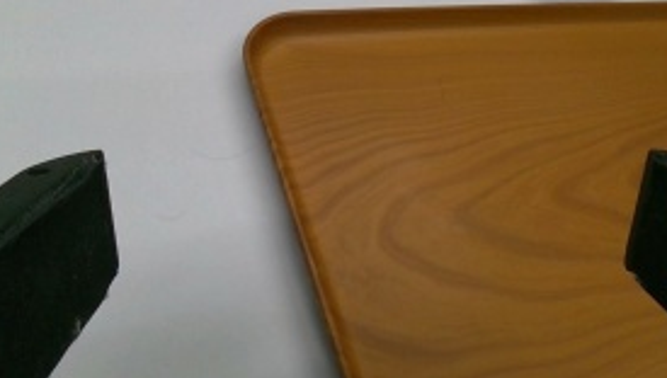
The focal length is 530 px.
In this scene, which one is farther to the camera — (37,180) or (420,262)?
(420,262)

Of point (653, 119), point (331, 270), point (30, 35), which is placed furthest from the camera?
point (653, 119)

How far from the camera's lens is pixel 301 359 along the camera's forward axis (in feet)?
0.597

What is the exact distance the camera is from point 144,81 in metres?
0.233

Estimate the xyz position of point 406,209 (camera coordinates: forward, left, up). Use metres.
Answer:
(0.222, -0.031, -0.009)

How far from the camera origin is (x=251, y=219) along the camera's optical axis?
0.207 metres

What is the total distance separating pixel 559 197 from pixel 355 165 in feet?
0.321

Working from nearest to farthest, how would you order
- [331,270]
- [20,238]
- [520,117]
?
[20,238] → [331,270] → [520,117]

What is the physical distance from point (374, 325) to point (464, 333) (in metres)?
0.035

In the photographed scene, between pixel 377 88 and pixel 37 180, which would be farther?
pixel 377 88

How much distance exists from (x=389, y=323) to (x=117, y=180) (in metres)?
0.117

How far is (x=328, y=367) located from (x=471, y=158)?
119 millimetres

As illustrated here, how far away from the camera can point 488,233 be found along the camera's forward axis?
8.83 inches

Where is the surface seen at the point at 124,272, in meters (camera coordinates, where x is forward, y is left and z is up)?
(0.184, 0.073, -0.029)

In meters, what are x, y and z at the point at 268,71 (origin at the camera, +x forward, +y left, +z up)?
(0.250, 0.031, 0.056)

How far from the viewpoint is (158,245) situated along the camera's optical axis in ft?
0.631

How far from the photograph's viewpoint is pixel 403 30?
0.942ft

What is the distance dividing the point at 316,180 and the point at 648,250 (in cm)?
14.4

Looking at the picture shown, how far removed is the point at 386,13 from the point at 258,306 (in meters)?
0.173

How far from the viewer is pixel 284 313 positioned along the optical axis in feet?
0.621

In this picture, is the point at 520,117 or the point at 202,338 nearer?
the point at 202,338

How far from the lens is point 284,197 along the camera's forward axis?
0.205 m

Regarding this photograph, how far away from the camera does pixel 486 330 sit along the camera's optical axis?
199 mm
